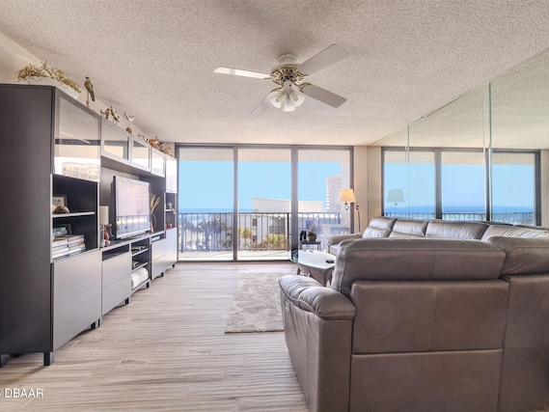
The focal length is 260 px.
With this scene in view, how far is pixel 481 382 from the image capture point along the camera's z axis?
4.15 ft

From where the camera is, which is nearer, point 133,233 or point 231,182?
point 133,233

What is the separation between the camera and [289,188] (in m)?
5.33

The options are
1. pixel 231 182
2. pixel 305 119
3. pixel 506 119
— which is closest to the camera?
pixel 506 119

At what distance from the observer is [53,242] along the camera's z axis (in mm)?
1876

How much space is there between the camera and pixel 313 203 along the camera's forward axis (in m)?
5.80

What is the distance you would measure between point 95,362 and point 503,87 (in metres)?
4.39

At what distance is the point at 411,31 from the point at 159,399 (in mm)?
2911

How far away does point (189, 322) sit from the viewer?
2504mm

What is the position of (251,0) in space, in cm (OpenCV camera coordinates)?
(-14, -124, 154)

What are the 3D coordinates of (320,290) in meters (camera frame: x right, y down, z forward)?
(0.24, 0.43, 1.30)

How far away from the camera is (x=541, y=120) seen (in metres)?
2.71

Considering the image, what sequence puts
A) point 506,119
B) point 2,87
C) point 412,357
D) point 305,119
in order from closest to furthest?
point 412,357 → point 2,87 → point 506,119 → point 305,119

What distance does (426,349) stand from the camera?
1.22m

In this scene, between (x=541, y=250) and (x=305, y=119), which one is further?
(x=305, y=119)

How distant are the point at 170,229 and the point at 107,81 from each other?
260 cm

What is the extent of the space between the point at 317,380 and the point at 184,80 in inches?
105

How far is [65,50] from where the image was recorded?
2045 millimetres

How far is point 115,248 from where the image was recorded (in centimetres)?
297

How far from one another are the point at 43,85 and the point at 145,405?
7.31 feet

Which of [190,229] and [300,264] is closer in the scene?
[300,264]

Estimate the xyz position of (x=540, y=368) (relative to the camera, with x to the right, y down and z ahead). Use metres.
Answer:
(1.38, 0.84, 1.32)

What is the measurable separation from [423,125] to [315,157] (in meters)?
2.19
